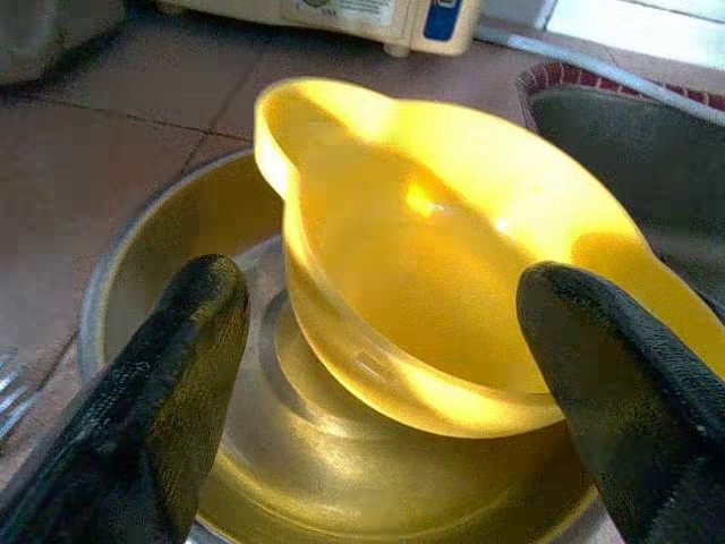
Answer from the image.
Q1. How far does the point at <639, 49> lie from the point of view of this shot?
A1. 42.5 cm

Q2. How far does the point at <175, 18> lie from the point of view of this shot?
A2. 28.9 cm

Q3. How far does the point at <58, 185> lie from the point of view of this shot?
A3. 18.4 cm

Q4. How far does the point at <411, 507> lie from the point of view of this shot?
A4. 12.9 cm

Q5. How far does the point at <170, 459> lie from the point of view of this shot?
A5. 6.1 cm

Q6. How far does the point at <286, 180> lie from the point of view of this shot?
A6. 12.0 cm

